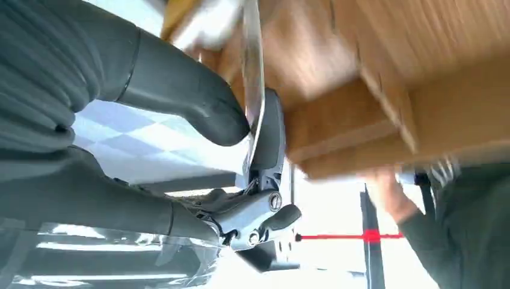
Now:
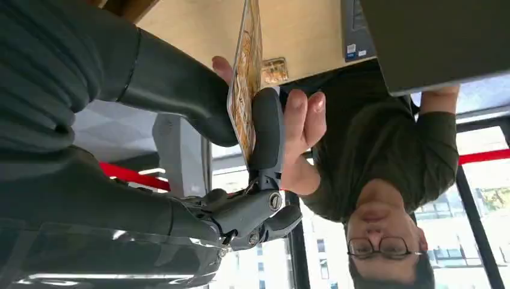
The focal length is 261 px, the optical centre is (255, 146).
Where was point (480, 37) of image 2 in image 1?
out of view
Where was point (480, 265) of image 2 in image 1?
out of view
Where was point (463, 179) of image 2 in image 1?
out of view
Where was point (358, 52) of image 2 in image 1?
out of view
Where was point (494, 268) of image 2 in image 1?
out of view
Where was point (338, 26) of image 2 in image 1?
out of view
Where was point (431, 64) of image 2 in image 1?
out of view
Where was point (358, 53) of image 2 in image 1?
out of view
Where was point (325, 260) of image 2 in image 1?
out of view
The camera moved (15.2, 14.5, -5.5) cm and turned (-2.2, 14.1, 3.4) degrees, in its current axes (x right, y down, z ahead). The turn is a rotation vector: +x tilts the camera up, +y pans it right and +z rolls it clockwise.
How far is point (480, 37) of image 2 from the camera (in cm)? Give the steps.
Match in image 1: out of view, so can't triangulate
Depth ≈ 22.2 cm
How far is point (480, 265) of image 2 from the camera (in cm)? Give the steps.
Match in image 1: out of view, so can't triangulate
Depth ≈ 225.4 cm
